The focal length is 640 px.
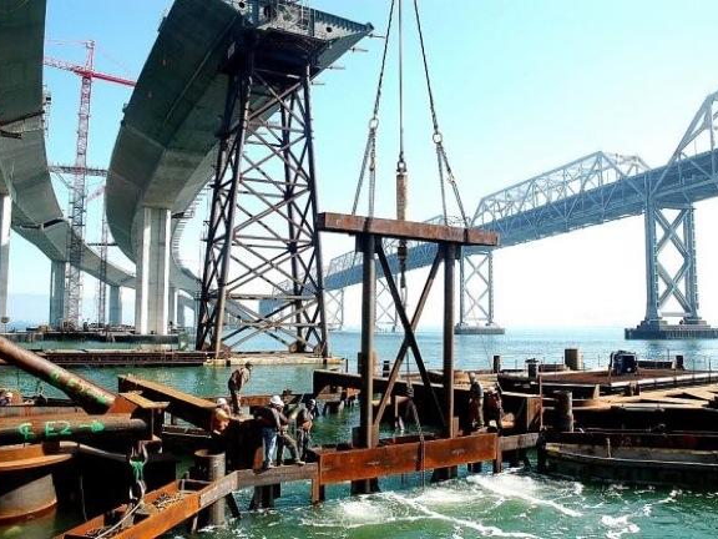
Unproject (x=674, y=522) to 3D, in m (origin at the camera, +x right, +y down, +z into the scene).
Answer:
(5.88, 4.70, 12.00)

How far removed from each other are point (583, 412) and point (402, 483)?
5.95 metres

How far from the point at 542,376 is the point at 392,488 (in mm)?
14461

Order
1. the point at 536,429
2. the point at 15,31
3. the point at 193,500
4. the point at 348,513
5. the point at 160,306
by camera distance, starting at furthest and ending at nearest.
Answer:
the point at 160,306 → the point at 15,31 → the point at 536,429 → the point at 348,513 → the point at 193,500

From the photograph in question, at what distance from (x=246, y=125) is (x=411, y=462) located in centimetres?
3046

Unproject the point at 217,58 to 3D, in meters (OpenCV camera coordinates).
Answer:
(-9.69, -14.46, 43.75)

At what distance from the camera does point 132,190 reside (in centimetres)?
7041

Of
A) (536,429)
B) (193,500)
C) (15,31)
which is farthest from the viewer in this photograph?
(15,31)

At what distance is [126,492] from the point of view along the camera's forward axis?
11443mm

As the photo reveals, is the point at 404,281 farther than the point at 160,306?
No

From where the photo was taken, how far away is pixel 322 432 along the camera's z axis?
2014 centimetres

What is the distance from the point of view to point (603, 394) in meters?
21.3

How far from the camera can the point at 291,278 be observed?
39352 millimetres

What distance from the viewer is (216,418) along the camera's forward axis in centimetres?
1192

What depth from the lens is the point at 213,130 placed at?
5477cm

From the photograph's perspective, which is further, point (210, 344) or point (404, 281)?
point (210, 344)

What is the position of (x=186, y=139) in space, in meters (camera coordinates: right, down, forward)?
(-14.98, -11.29, 55.36)

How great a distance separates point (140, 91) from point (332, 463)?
149 feet

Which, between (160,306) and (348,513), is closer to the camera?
(348,513)

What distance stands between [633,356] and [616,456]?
15.8m

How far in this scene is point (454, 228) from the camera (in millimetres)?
12879

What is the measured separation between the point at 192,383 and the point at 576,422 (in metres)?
21.4

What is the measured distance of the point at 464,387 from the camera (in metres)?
19.0
